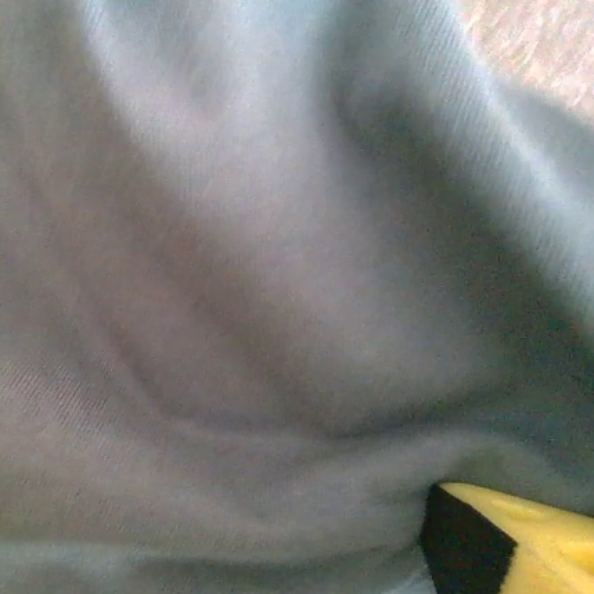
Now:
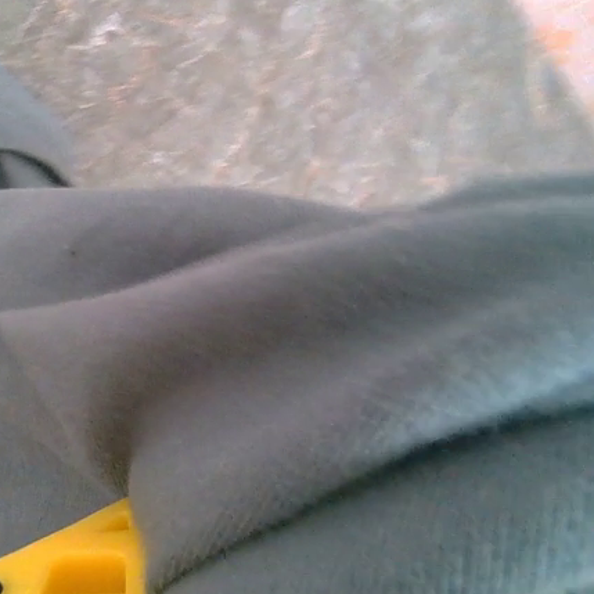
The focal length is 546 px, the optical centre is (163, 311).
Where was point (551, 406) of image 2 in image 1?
out of view
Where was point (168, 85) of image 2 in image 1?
out of view
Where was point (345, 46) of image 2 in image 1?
out of view
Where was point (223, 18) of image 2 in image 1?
out of view
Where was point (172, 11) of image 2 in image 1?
out of view
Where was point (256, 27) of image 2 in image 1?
out of view
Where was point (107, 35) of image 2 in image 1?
out of view
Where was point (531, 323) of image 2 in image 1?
out of view
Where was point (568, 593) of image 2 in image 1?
on the gripper
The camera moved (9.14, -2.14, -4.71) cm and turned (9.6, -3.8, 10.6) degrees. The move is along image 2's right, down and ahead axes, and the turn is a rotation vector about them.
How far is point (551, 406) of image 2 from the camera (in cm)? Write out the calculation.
Match in image 1: out of view, so can't triangulate
Estimated depth ≈ 5.2 cm
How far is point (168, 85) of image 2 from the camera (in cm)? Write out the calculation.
Match in image 1: out of view, so can't triangulate
Estimated depth ≈ 28.7 cm
